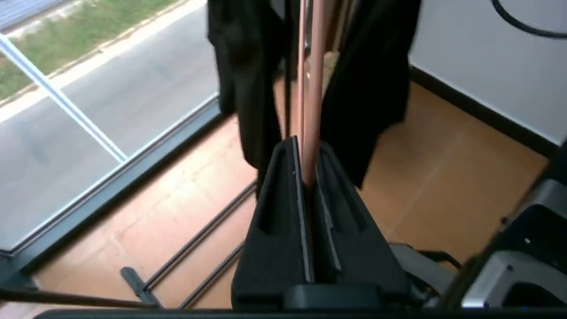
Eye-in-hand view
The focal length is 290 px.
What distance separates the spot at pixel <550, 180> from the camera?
16 inches
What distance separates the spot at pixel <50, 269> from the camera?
44 inches
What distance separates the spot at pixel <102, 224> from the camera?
47 inches
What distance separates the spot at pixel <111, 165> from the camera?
48 inches
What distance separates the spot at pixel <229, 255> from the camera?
45 inches
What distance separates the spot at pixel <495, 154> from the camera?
55 inches
